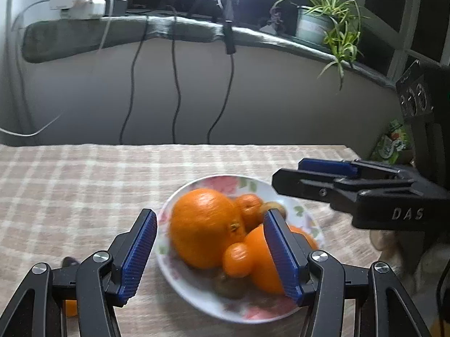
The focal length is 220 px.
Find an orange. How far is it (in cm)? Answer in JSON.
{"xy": [205, 219], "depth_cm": 17.2}
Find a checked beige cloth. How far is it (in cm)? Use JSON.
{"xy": [22, 206], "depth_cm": 20.1}
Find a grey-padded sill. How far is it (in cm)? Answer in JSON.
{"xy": [48, 41], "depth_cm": 31.6}
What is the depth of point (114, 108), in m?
0.436
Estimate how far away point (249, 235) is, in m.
0.192
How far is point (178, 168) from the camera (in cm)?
32.1
